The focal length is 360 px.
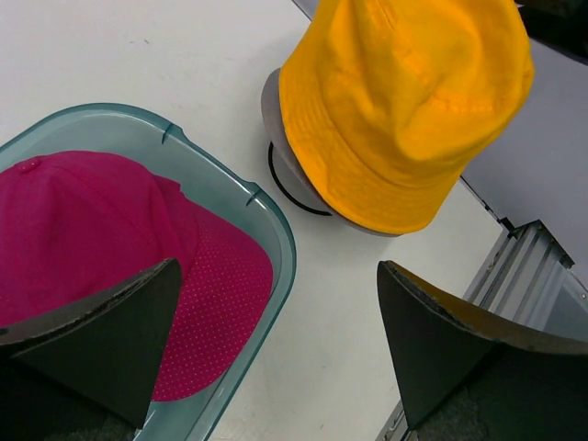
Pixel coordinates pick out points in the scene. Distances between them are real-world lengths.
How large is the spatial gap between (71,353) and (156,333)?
48 mm

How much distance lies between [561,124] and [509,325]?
55.1cm

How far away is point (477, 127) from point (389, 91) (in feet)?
0.235

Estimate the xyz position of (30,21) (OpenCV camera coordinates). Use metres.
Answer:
(-0.293, -0.228, 0.402)

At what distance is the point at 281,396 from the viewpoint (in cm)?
36.2

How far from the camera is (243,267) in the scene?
30.9 centimetres

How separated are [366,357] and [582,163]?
41.7cm

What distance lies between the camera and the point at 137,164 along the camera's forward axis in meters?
0.296

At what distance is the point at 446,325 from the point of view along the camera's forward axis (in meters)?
0.083

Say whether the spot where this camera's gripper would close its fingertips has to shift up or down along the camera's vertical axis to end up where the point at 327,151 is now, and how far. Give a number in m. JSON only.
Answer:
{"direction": "up", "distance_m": 0.075}

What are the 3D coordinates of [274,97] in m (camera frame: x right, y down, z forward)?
(-0.017, -0.120, 0.340)

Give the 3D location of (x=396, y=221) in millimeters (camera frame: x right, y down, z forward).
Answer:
(92, -2, 317)

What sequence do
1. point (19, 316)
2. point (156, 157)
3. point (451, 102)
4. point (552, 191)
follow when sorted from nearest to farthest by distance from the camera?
point (19, 316)
point (451, 102)
point (156, 157)
point (552, 191)

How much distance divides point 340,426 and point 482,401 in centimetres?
35.2

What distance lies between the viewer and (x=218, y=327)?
0.274m

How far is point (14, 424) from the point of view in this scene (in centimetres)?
6.4

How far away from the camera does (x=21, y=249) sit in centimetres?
22.1

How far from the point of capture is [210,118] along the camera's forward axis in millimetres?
445

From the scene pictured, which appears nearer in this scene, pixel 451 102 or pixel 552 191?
pixel 451 102

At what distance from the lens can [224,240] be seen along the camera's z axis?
0.324 meters

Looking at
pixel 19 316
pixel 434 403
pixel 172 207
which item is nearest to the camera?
pixel 434 403

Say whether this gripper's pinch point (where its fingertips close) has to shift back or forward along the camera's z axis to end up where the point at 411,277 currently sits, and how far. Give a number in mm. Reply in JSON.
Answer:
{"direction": "back", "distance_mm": 31}

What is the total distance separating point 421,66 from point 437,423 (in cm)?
22.2

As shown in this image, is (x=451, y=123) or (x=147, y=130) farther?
(x=147, y=130)

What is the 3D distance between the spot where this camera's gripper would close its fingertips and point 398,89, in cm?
15.9

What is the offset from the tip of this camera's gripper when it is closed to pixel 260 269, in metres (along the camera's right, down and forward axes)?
(-0.023, 0.022, 0.167)

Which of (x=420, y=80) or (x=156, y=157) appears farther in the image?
(x=156, y=157)
